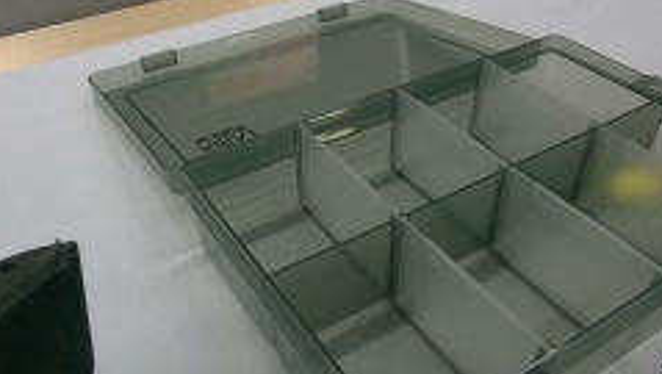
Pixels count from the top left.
* **the surface at column 502, row 198 observed depth:** 22 centimeters
* **farther object (the surface at column 477, row 239 | the surface at column 225, row 139):** the surface at column 225, row 139
* **measured depth of the surface at column 422, row 344:** 20 centimeters
